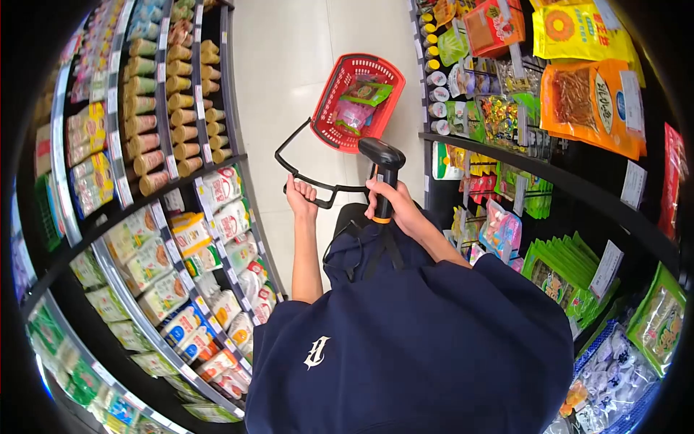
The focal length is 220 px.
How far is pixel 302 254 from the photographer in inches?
20.56

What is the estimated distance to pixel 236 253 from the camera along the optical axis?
128.0 centimetres

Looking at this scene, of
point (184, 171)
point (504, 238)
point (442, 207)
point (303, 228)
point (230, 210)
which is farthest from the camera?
point (442, 207)

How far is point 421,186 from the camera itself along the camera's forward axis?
50.48 inches

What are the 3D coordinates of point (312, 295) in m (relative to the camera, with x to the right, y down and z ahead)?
(-0.091, 0.141, 0.477)

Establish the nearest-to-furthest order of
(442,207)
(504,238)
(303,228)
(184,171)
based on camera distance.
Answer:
(303,228), (504,238), (184,171), (442,207)

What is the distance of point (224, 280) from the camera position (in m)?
1.083

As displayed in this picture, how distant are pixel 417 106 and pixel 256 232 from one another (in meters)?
1.322

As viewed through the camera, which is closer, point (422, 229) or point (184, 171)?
point (422, 229)

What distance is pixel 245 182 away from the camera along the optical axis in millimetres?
1361

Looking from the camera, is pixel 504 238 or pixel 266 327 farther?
pixel 504 238

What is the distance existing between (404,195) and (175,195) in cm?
105.7

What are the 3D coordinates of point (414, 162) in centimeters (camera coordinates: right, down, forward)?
(36.6, -41.9, 126.8)

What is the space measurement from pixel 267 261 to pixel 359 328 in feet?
4.685

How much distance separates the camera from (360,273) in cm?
48.3

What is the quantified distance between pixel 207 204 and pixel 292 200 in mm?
664

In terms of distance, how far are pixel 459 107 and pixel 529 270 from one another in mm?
743

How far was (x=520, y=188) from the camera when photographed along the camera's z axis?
1.429 feet

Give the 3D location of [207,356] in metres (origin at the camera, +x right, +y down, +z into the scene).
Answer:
(-0.752, 0.645, 0.833)

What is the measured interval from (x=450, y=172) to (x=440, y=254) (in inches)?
36.02

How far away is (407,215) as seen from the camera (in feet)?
1.302

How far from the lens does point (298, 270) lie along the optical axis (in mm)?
507
